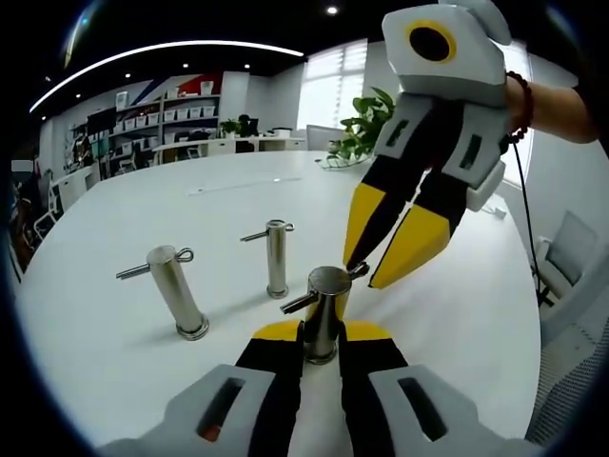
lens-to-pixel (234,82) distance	13 ft
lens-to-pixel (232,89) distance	13 ft
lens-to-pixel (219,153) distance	8 ft
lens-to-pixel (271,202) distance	1 ft
